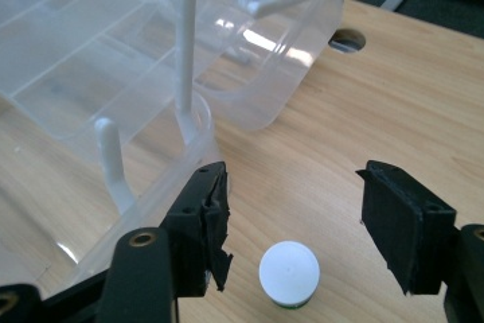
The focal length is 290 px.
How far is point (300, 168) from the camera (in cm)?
29.0
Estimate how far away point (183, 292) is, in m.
0.08
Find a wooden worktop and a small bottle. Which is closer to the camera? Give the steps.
Wooden worktop: pixel (417, 101), depth ≈ 32.4 cm
Small bottle: pixel (289, 275), depth ≈ 18.9 cm
Depths: 18.9 < 32.4
Closer to the camera: small bottle
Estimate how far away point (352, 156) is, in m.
0.29
